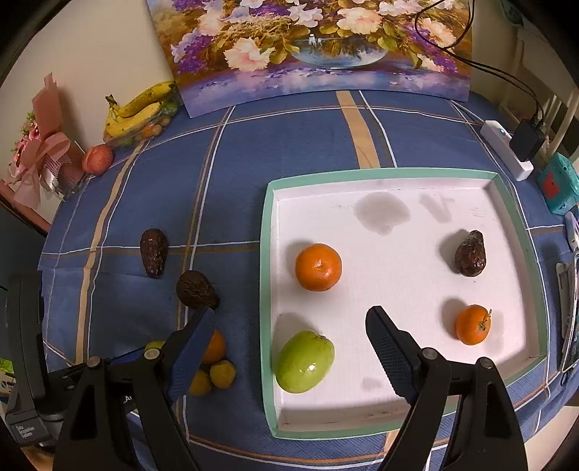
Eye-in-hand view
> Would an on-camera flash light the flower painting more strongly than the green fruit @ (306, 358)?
No
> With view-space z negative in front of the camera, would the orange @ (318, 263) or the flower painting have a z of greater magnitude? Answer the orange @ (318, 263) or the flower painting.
The flower painting
